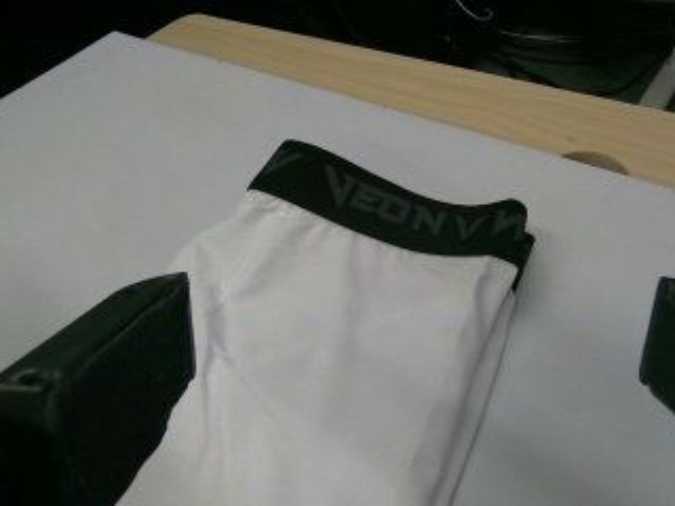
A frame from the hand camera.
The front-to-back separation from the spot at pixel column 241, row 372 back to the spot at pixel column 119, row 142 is 17.4 cm.
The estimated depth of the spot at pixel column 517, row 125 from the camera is 33.0 cm.
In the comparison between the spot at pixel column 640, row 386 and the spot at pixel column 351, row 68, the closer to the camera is the spot at pixel column 640, row 386.
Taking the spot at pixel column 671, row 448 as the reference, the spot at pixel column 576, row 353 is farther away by 3.1 cm.
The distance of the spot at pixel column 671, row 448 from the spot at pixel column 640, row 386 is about 2.4 cm.
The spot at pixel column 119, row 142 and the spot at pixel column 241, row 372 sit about 26.8 cm from each other.
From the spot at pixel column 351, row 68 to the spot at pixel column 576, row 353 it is 34.0 cm.
